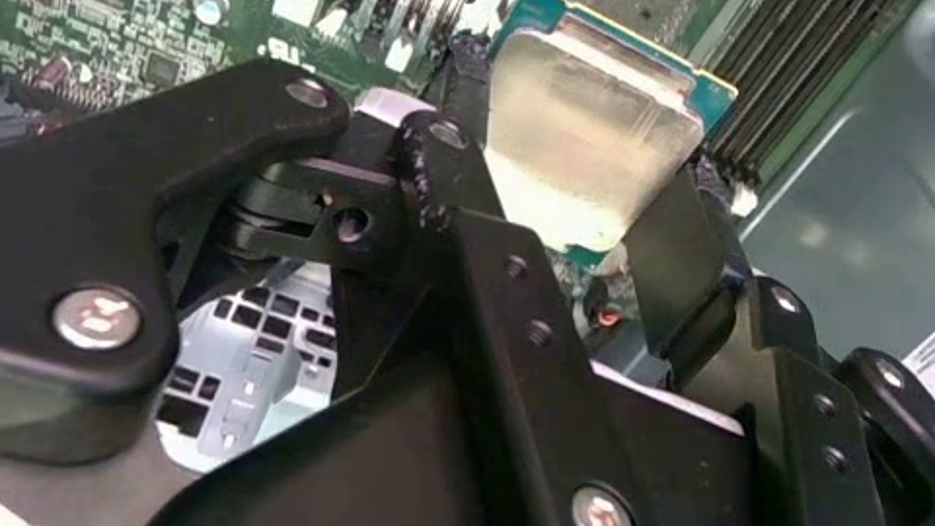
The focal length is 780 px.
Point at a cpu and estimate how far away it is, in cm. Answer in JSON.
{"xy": [589, 129], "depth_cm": 14.5}
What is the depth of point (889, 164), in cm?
24.4
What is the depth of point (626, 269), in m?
0.316
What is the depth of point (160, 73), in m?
0.275
